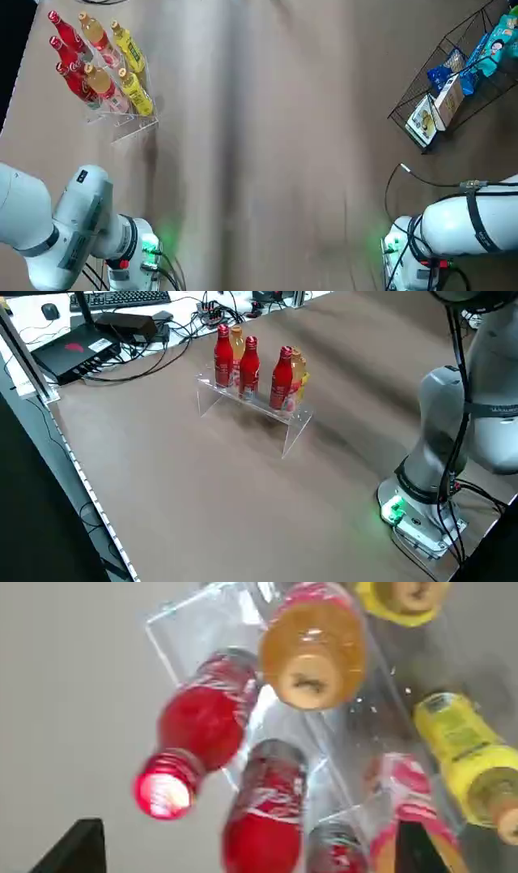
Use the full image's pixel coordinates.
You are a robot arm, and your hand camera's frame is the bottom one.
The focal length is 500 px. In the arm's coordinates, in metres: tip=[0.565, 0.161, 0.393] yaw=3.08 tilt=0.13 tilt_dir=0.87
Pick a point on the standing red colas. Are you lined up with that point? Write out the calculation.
Standing red colas: at (263, 828)
Spot straight below the gripper: (306, 632)
Offset right in the image ~ -0.013 m
Offset up in the image ~ -0.074 m
Image right, in the arm's axes = (cos(yaw), sin(yaw)) = (cos(3.08), sin(3.08)) = (-0.998, 0.062)
Image up, in the arm's axes = (-sin(yaw), cos(yaw)) = (-0.062, -0.998)
Move = offset right * image right + offset up * image up = -0.013 * (-0.998, 0.062) + (-0.074) * (-0.062, -0.998) = (0.018, 0.073) m
Target = tip + move = (0.565, 0.161) + (0.018, 0.073) = (0.583, 0.234) m
Distance to move = sqrt(0.018**2 + 0.073**2) = 0.075 m
Lined up (within 0.02 m)? 0.075 >= 0.02, so no
